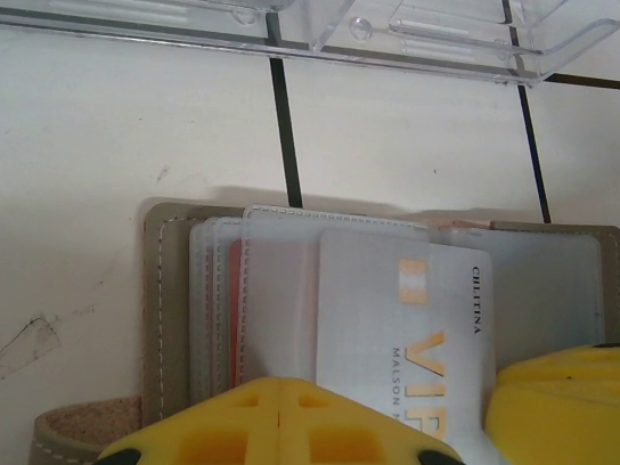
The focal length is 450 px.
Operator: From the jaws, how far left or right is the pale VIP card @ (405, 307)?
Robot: 3.1 cm to the right.
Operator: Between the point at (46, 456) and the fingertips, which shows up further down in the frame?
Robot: The point at (46, 456).
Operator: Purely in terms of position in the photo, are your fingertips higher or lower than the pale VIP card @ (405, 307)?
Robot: Lower.
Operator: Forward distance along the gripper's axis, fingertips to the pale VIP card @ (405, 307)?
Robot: 2.2 cm.
